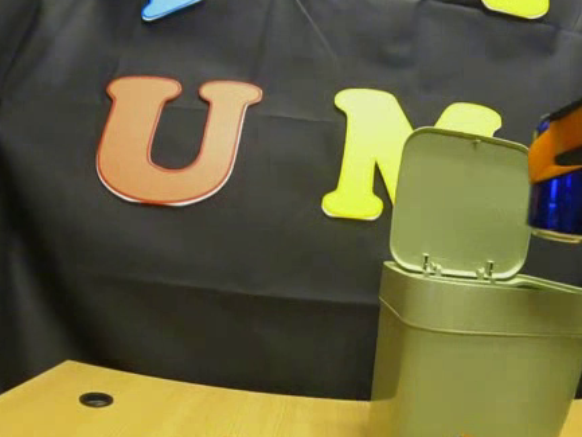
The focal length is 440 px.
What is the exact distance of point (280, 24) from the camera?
0.88 meters

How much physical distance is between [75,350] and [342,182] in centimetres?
66.8

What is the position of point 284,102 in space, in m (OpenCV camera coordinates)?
(-0.019, -0.271, 0.858)

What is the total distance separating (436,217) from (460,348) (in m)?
0.24

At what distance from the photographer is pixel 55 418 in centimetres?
48.3

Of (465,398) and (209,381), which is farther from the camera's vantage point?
(209,381)

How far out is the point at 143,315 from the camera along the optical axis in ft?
2.53

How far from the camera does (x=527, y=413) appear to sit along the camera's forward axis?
0.32m

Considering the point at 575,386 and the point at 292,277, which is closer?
the point at 575,386

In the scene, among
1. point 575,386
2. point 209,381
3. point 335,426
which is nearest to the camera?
point 575,386

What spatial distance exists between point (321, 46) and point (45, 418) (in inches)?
36.90

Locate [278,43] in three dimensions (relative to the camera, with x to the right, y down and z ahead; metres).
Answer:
(-0.037, -0.436, 0.874)

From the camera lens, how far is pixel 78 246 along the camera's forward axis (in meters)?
0.77

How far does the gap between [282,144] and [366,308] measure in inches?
15.62

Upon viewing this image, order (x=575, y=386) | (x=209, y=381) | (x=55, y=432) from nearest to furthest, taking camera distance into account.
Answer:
1. (x=575, y=386)
2. (x=55, y=432)
3. (x=209, y=381)

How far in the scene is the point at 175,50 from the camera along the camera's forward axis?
33.47 inches

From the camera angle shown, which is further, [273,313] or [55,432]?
[273,313]

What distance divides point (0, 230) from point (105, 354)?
0.37m

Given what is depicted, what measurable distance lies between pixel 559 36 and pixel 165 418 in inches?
46.78

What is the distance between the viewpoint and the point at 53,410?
50.7cm

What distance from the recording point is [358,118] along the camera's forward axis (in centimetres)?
86.0

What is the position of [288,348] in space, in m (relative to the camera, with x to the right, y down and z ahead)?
(-0.009, 0.275, 0.770)

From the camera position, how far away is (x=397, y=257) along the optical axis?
524 millimetres
